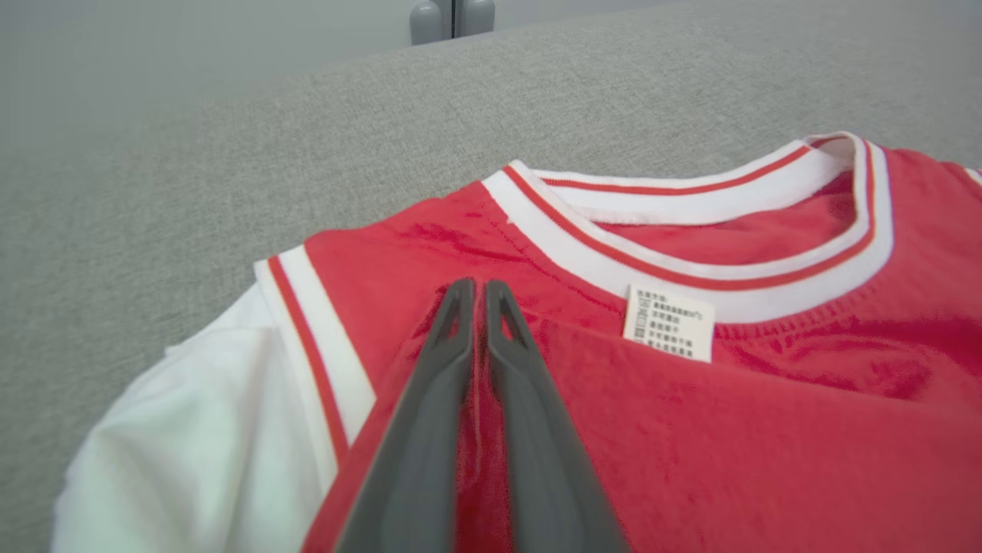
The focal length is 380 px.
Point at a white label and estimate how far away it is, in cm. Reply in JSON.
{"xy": [670, 321], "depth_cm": 11.1}
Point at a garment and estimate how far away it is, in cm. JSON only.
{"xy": [826, 367], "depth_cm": 11.0}
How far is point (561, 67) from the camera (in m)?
0.190
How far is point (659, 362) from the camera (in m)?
0.105
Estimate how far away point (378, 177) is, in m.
0.145
